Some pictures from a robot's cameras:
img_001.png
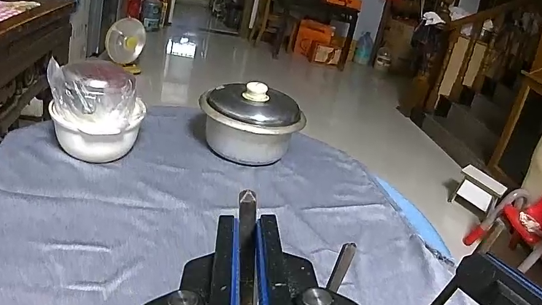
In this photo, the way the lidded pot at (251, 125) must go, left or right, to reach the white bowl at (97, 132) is left.
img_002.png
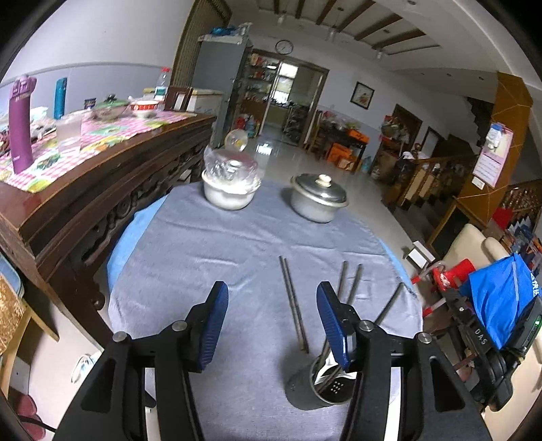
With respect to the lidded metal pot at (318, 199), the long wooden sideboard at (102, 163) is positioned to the left in the frame.
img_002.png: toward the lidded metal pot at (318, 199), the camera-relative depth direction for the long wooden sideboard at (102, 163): farther
